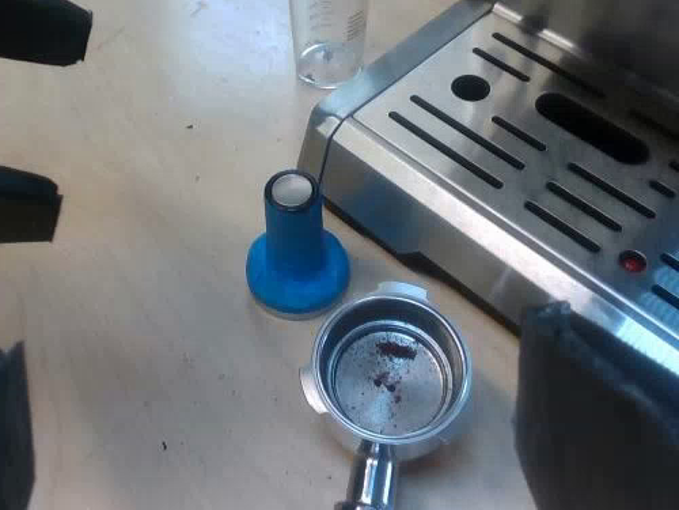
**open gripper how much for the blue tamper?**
around 1.7 inches

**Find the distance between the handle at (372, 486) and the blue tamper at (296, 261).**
around 4.2 inches

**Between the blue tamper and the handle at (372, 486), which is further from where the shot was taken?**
the blue tamper

